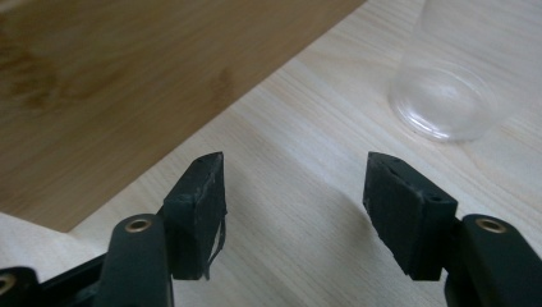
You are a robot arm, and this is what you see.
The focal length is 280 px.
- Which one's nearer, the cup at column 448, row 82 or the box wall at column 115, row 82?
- The box wall.
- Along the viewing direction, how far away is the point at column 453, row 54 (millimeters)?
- Approximately 94 mm.
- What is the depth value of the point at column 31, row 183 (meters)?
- Approximately 0.081 m.
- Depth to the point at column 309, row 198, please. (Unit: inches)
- Approximately 4.4 in.
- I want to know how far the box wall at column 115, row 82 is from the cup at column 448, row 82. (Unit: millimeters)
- Approximately 113 mm.
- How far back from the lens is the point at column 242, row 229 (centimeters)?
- Approximately 10.7 cm.
